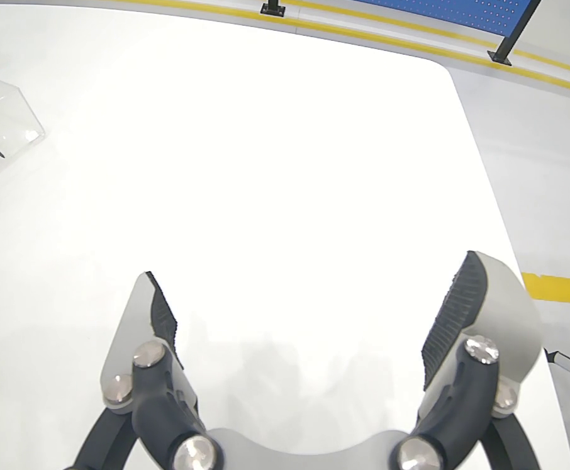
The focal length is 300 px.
[request] So which is further, the surface at column 265, row 352 or the surface at column 528, row 358? Answer in a sentence.
[reply] I think the surface at column 265, row 352.
[request] So which is further, the surface at column 401, row 389 or the surface at column 268, row 285? Answer in a sentence.
[reply] I think the surface at column 268, row 285.
[request] So which is further, the surface at column 121, row 119 or the surface at column 333, row 285? Answer in a sentence.
[reply] I think the surface at column 121, row 119.
[request] 30 cm: is the surface at column 4, row 267 farther than that from the camera?
[reply] no
[request] I'm wondering how far the surface at column 528, row 358 is from the surface at column 333, row 285. Tell me briefly.
[reply] 14.2 cm
